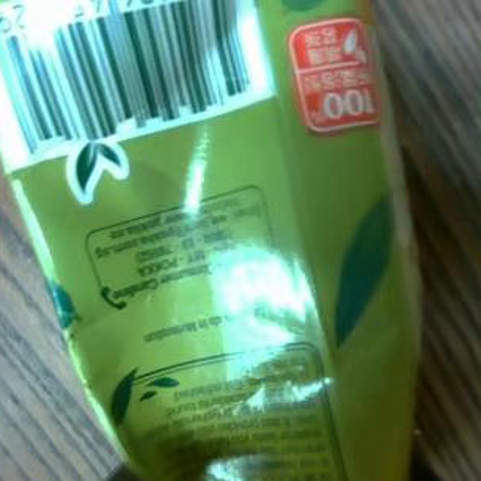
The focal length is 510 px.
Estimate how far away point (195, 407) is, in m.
0.07
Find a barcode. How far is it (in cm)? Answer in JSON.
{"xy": [120, 69], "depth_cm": 6.5}
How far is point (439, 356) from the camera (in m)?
0.11
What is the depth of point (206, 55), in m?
0.06
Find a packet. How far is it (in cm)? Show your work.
Position in the image: (190, 117)
Edges: (55, 303), (410, 242)
Size in pixels = √((410 - 55)² + (303 - 242)²) = 360 px
Real size ≈ 5.0 cm
Depth = focal length × real size / size in pixels = 510 × 5.0 / 360 = 7.1 cm
